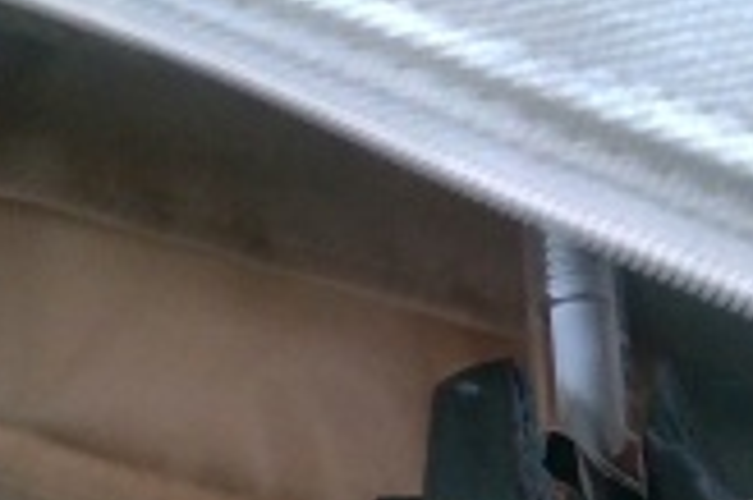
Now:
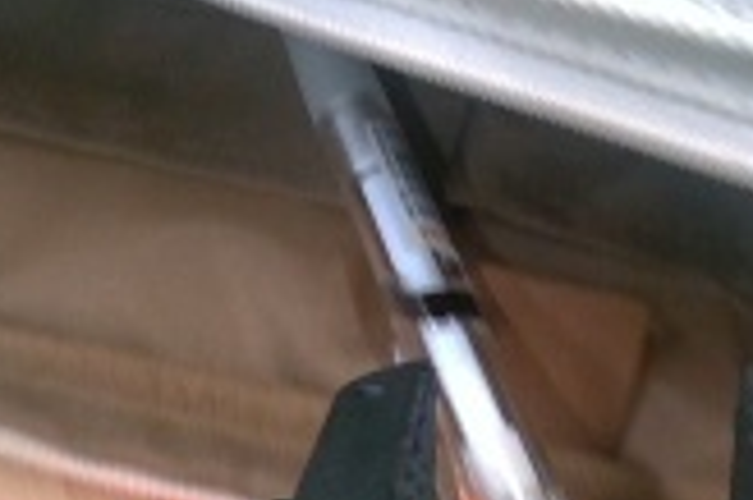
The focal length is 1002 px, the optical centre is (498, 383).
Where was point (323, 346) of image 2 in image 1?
hidden
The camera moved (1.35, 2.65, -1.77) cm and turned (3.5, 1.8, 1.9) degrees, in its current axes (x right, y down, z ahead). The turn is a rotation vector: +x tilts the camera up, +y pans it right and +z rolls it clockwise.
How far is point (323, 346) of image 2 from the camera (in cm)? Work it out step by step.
Same point in image 1: hidden, so can't triangulate
Depth ≈ 14.3 cm
